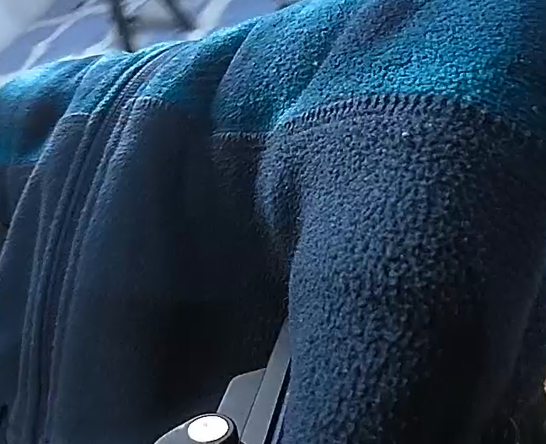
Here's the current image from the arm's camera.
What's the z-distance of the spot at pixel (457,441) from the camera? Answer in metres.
0.066
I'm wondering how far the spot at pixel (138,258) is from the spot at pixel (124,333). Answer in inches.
0.8
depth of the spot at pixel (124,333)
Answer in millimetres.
132
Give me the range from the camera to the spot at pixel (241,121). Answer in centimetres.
13.5
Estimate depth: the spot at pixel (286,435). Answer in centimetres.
7.0
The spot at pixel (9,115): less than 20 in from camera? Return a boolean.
true
